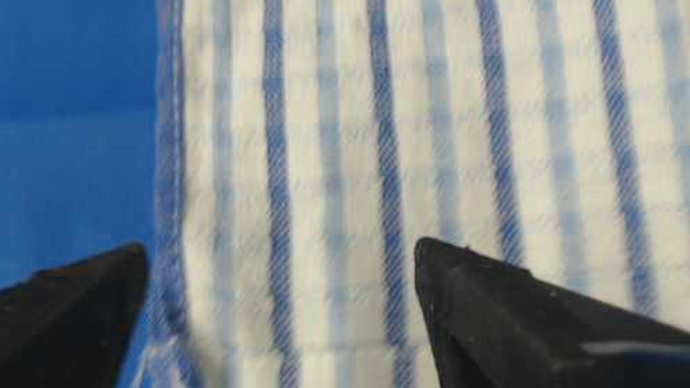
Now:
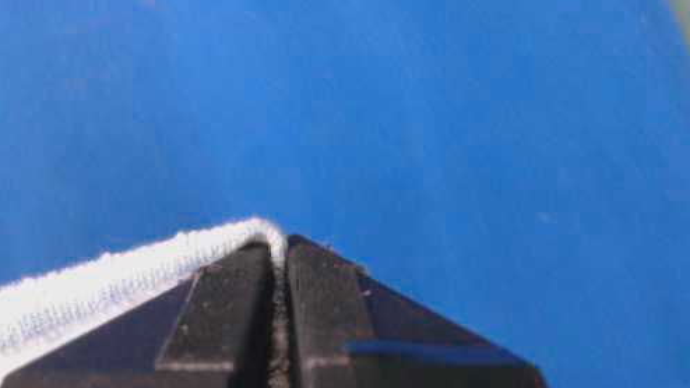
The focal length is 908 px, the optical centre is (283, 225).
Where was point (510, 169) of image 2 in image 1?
out of view
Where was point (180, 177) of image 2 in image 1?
out of view
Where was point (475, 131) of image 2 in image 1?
out of view
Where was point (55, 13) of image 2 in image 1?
out of view
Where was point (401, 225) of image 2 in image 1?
out of view
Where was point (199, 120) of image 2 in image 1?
out of view
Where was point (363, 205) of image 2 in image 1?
out of view
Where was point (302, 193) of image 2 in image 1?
out of view
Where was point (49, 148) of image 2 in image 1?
out of view
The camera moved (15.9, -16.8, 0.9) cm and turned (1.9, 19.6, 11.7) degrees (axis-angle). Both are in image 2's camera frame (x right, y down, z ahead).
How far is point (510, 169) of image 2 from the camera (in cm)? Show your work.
Same point in image 1: out of view, so can't triangulate
Depth by eye: about 28.6 cm
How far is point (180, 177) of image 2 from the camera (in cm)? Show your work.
Same point in image 1: out of view, so can't triangulate
Depth by eye: about 27.4 cm
